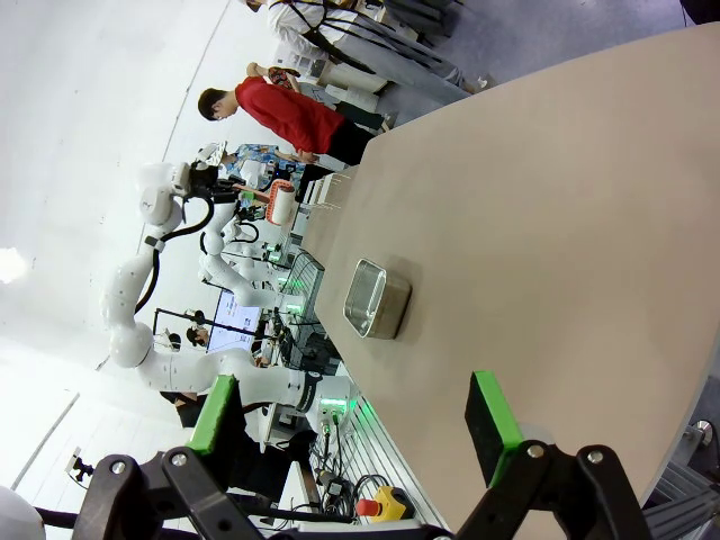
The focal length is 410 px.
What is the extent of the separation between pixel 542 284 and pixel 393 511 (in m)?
0.57

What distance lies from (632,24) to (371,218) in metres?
1.47

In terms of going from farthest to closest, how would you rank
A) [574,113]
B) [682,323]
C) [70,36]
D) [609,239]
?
[70,36] > [574,113] > [609,239] > [682,323]

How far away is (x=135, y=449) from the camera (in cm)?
297.5

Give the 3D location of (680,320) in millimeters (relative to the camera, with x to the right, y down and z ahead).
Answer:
(245, 33, 247)

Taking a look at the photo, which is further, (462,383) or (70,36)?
(70,36)

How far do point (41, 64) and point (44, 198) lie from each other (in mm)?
1817

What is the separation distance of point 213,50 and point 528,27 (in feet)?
12.25

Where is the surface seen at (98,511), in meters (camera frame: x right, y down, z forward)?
(-0.062, 0.054, 0.069)

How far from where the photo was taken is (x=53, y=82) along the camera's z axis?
3.56 meters

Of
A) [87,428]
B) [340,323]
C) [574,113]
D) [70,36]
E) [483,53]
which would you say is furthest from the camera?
[70,36]

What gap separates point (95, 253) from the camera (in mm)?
4029

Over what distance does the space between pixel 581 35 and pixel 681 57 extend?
1779mm

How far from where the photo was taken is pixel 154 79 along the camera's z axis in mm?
3976

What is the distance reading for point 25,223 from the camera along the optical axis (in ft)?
12.06

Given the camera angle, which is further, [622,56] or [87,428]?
[87,428]

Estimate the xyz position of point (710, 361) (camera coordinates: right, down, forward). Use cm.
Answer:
(24.9, 6.1, 21.1)

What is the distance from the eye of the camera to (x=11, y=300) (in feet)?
12.13

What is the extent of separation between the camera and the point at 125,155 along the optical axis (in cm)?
400.5

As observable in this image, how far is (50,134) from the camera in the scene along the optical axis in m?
3.65

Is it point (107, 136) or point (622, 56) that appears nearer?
point (622, 56)

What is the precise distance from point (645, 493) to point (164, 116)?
5.04 metres

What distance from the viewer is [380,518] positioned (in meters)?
0.72
